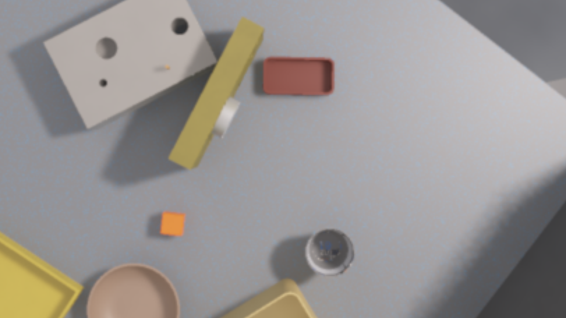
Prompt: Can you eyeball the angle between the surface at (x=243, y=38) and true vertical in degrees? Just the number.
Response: 90

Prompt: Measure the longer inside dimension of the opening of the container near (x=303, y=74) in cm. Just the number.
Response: 9.5

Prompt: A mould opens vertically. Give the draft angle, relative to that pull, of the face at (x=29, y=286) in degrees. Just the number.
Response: 90

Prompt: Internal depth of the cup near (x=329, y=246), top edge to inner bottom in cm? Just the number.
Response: 6.5

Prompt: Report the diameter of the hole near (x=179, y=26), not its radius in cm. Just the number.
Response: 2.5

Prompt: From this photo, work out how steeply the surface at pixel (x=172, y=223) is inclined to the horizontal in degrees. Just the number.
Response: 0

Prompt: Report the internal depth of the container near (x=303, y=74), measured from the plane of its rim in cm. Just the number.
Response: 1.9

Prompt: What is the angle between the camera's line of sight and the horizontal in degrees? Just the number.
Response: 88

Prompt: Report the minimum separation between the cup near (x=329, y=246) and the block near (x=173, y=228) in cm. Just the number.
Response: 17.9

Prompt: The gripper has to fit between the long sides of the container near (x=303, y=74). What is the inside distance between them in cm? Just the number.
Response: 4.6

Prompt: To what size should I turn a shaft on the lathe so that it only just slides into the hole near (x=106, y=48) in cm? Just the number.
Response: 3.1

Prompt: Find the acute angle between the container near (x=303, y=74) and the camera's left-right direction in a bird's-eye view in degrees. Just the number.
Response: 1

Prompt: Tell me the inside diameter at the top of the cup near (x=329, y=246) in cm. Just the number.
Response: 6.5

